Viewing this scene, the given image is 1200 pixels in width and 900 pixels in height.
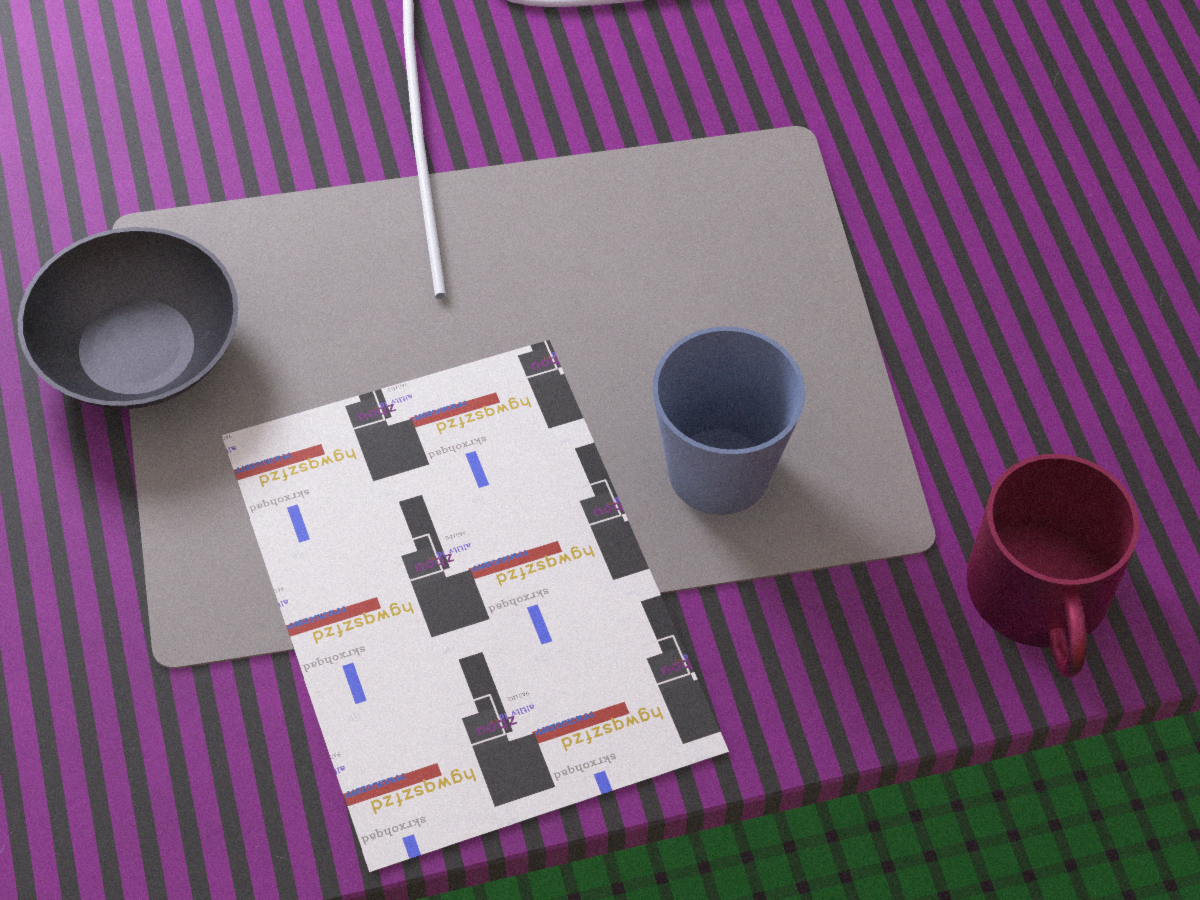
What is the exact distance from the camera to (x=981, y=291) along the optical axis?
1.483 meters

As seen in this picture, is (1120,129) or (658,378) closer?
(658,378)

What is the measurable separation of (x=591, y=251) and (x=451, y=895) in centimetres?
90.5

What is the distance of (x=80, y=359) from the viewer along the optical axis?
1.433 meters

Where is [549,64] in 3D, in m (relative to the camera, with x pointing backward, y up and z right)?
(-1.575, 0.260, -0.034)

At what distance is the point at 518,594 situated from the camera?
1.357m

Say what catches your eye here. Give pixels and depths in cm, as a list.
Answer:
- cup [725,411]: 140.4 cm

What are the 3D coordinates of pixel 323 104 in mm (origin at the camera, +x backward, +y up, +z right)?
(-1553, 229, -184)

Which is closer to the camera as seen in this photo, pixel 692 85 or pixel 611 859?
pixel 692 85

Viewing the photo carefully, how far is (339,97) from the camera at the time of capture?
155.6 centimetres

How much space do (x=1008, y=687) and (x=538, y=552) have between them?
28.2cm

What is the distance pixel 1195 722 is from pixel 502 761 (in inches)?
47.35

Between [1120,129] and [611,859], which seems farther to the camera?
[611,859]

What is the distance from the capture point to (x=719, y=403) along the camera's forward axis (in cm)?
139.9

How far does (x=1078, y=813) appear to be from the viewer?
225.8 centimetres

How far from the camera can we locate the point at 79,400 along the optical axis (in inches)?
54.38

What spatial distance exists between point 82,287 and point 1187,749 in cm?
129.7

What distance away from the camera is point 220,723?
51.65 inches
